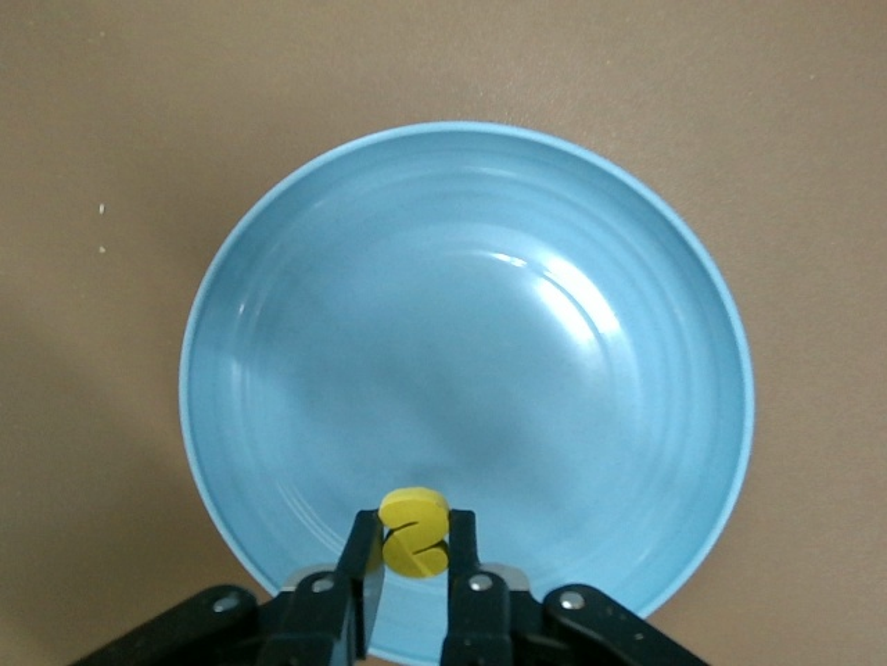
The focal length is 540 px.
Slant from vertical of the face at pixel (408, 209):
68°
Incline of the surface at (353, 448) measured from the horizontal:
3°
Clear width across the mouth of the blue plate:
186 millimetres
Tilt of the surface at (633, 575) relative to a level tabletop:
42°
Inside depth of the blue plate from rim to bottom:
21 millimetres
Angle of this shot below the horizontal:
79°
